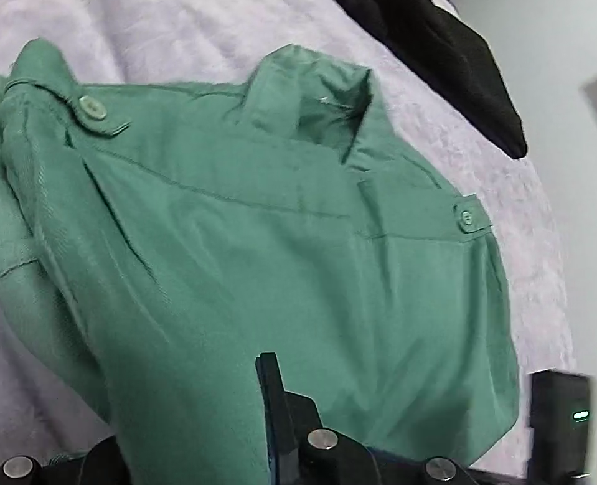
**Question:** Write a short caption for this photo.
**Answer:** Green garment near a black gripper

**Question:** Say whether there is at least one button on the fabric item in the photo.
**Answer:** Yes, there is

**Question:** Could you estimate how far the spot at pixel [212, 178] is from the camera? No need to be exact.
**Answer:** Looking through the camera, the spot at pixel [212, 178] is about 0.21 m away.

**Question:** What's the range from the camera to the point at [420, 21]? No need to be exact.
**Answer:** Along the camera's viewing axis, the point at [420, 21] is 0.42 m out.

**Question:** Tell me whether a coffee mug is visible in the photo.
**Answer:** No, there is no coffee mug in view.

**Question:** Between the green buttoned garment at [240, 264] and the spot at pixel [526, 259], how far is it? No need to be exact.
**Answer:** The distance from the spot at pixel [526, 259] to the green buttoned garment at [240, 264] is 0.48 m.

